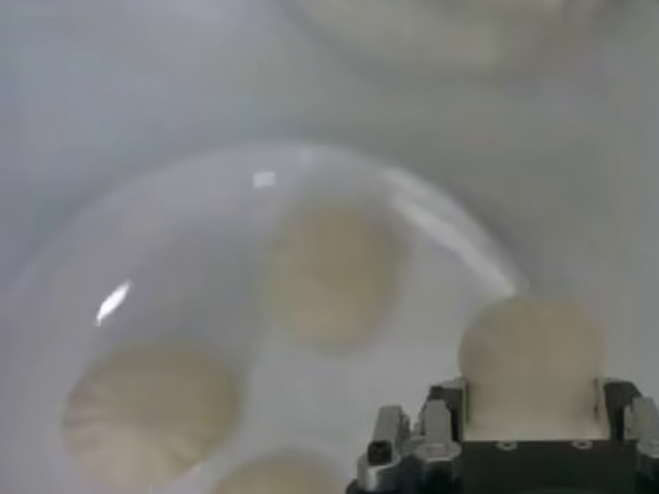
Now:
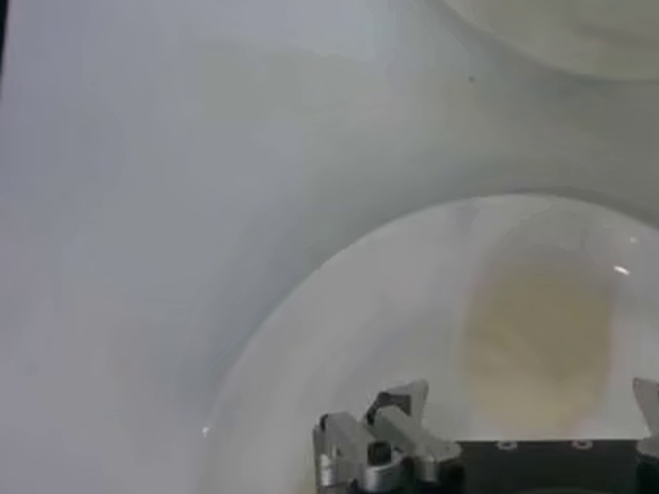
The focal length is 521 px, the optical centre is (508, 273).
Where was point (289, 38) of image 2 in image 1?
out of view
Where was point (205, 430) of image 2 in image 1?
out of view
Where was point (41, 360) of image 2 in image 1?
out of view
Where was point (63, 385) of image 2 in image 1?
out of view
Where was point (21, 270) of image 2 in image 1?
out of view
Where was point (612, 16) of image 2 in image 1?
out of view
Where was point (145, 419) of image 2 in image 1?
out of view
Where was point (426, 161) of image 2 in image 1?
[240, 63]
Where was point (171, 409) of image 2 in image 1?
out of view
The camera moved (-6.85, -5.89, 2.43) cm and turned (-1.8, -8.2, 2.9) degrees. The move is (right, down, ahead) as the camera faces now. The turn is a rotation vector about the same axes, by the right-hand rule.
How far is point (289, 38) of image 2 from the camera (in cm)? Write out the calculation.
Match in image 1: out of view, so can't triangulate
Depth by eye ≈ 26.2 cm
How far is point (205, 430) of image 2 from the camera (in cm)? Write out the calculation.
Match in image 1: out of view, so can't triangulate
Depth by eye ≈ 25.6 cm
